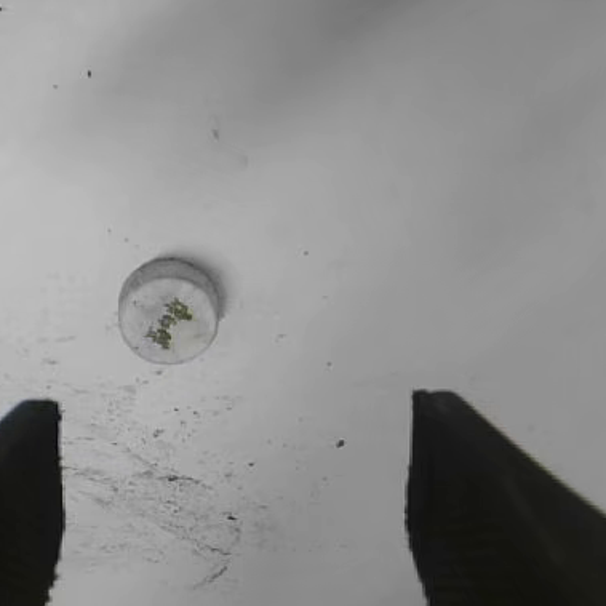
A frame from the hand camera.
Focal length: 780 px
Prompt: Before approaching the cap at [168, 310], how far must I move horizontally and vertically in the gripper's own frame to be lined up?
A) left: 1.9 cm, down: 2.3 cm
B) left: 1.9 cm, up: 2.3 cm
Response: A) left: 1.9 cm, down: 2.3 cm

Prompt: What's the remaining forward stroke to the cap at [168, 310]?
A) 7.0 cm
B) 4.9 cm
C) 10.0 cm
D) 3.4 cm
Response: C) 10.0 cm

